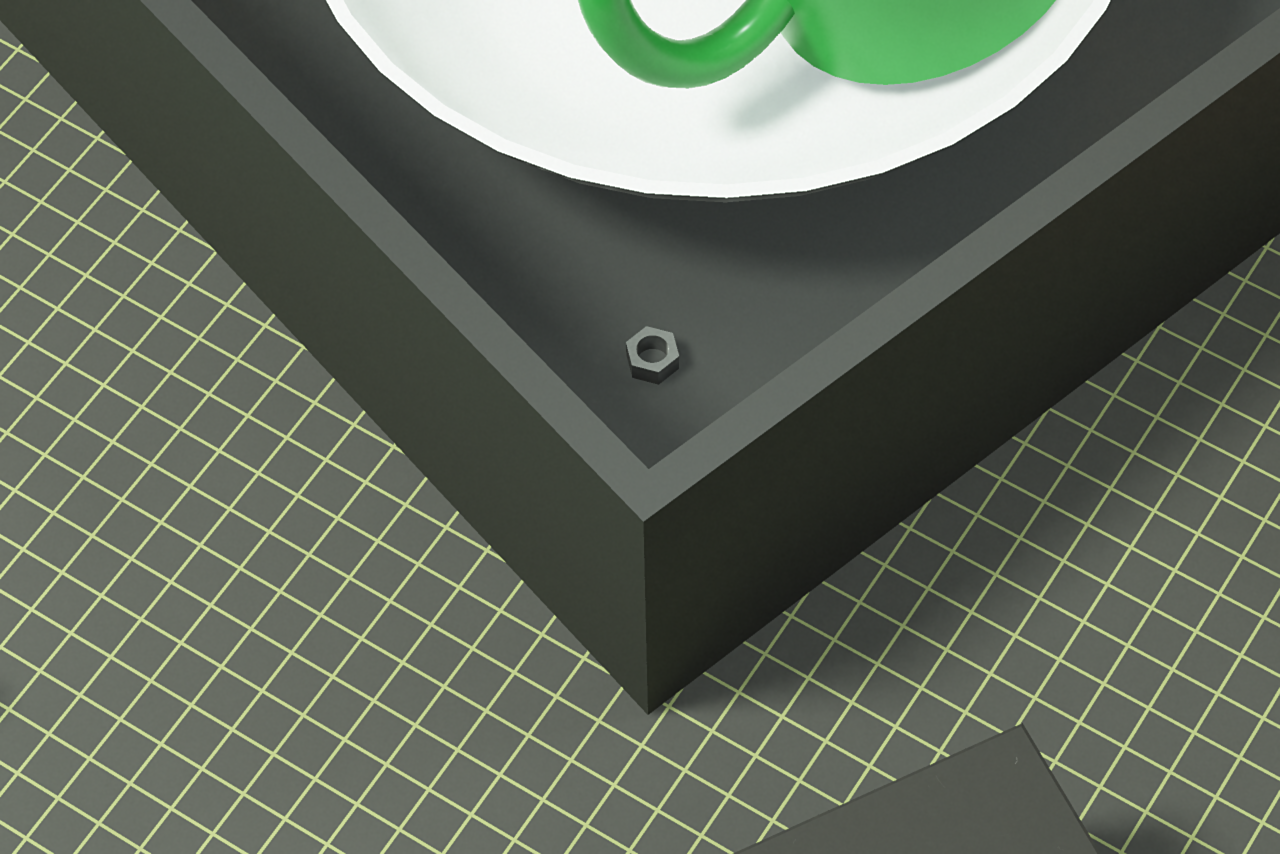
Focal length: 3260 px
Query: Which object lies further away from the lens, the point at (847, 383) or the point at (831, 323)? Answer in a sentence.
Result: The more distant is the point at (831, 323).
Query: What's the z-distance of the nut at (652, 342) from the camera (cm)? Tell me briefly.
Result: 65.3 cm from the camera.
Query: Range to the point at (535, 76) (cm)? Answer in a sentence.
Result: The depth is 68.3 cm.
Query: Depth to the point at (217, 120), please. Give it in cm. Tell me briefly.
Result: Roughly 61.6 cm from the viewpoint.
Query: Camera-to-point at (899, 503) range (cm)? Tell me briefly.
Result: Roughly 62.9 cm.
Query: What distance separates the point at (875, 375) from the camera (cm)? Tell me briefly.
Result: About 57.7 cm.
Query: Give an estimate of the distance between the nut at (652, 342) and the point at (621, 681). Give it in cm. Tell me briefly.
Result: About 7.4 cm apart.
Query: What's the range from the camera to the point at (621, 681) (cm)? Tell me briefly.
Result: Roughly 61.7 cm.
